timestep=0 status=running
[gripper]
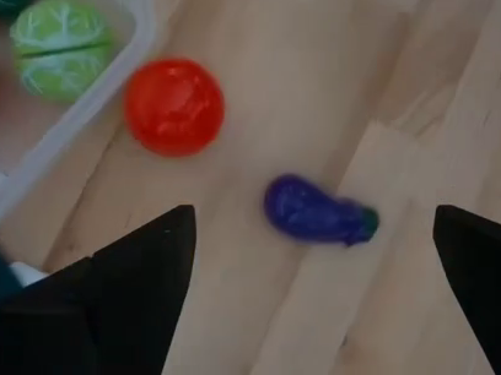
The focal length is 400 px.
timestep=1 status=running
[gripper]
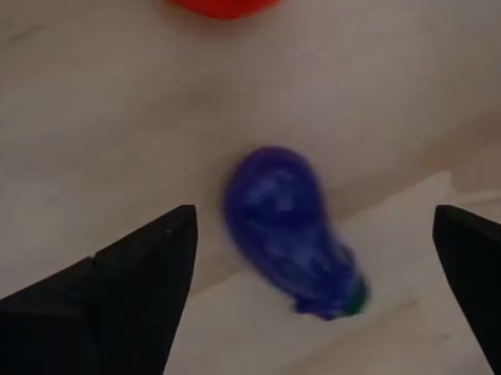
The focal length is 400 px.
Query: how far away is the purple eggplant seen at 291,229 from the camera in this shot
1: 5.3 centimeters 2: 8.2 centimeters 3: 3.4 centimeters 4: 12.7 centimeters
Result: 4
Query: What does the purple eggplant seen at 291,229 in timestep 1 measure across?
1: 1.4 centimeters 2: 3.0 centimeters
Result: 2
